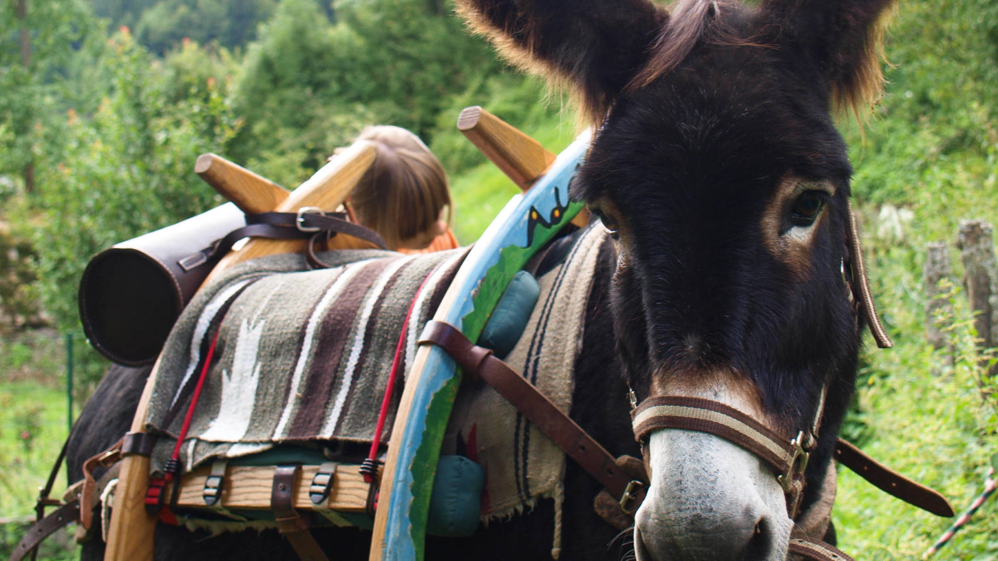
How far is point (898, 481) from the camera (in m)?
1.99
